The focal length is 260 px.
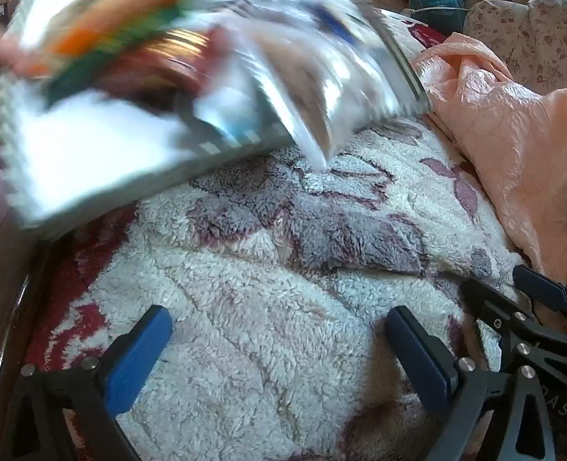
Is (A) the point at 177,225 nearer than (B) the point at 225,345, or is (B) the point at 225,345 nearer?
(B) the point at 225,345

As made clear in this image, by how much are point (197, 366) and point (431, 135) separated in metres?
0.304

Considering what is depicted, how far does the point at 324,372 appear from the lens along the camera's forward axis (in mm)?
91

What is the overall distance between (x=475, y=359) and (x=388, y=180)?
0.129 m

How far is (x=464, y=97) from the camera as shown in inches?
8.71

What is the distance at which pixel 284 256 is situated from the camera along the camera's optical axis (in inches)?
4.69

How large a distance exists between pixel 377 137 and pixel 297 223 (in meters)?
0.142

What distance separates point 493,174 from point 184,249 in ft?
0.882

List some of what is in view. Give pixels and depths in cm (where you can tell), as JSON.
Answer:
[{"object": "cream fluffy blanket", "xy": [281, 260], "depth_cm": 11.9}, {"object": "white slatted basket", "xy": [93, 163]}]

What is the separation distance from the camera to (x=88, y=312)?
0.333 ft

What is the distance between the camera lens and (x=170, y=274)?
0.116 metres

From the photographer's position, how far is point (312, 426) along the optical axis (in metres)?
0.077

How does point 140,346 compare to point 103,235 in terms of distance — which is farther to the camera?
point 103,235

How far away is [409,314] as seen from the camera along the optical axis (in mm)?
95

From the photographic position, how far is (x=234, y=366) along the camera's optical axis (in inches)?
3.60

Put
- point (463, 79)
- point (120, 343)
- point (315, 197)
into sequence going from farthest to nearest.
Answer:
point (463, 79) > point (315, 197) > point (120, 343)

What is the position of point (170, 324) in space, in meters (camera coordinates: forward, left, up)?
(0.099, 0.049, -0.041)

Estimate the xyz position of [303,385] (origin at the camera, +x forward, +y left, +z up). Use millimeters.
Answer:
(88, -8, -60)
